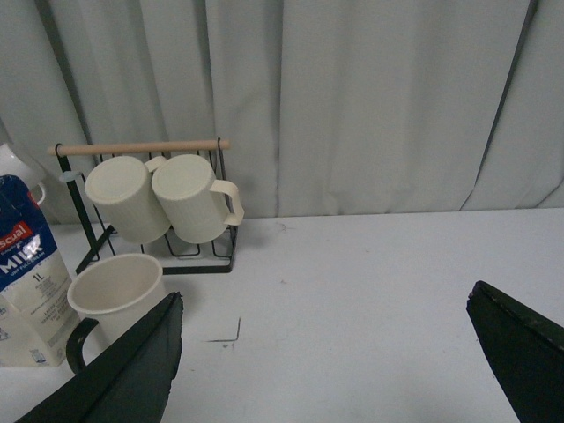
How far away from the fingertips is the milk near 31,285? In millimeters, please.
354 mm
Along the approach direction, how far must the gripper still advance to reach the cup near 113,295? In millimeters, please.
236 mm
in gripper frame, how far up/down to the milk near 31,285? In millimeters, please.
161 mm down
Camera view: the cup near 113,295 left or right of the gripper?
left
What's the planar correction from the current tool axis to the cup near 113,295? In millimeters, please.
210 mm left / 221 mm down
